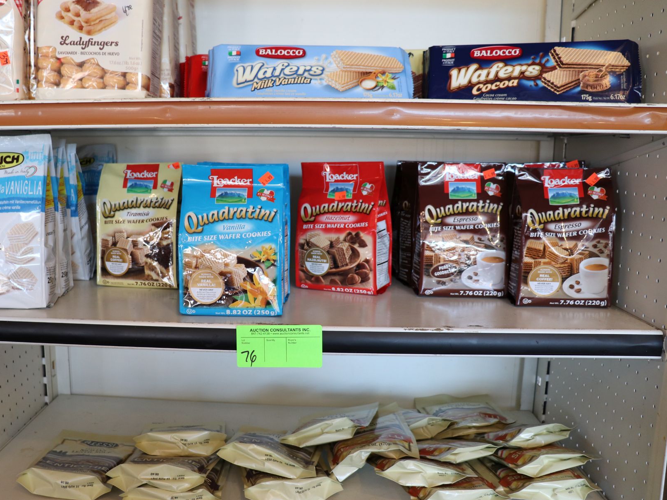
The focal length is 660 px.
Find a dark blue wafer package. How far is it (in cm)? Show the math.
Pixel: (536, 72)
Edge pixels: (428, 72), (641, 73)
Size in the image = √((641 − 428)² + (73 − 72)²) = 213 px
True size ≈ 25.6 cm
Distance = focal length × true size / size in the image = 660 × 25.6 / 213 = 79.3 cm
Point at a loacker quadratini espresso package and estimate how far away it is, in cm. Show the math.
Pixel: (562, 238)
Edge pixels: (558, 304), (567, 169)
Size in the image = √((567 − 558)² + (304 − 169)²) = 135 px
True size ≈ 16.9 cm
Distance = focal length × true size / size in the image = 660 × 16.9 / 135 = 82.6 cm
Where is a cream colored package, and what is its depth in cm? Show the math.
Pixel: (76, 466)
Edge pixels: (24, 486), (131, 444)
Size in the image = √((131 − 24)² + (486 − 444)²) = 115 px
True size ≈ 15.4 cm
Distance = focal length × true size / size in the image = 660 × 15.4 / 115 = 88.4 cm
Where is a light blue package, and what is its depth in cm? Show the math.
Pixel: (308, 72)
Edge pixels: (208, 71), (410, 72)
Size in the image = √((410 − 208)² + (72 − 71)²) = 202 px
True size ≈ 24.3 cm
Distance = focal length × true size / size in the image = 660 × 24.3 / 202 = 79.4 cm
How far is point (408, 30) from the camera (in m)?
0.982
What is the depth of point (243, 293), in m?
0.797
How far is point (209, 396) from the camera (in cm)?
109.0
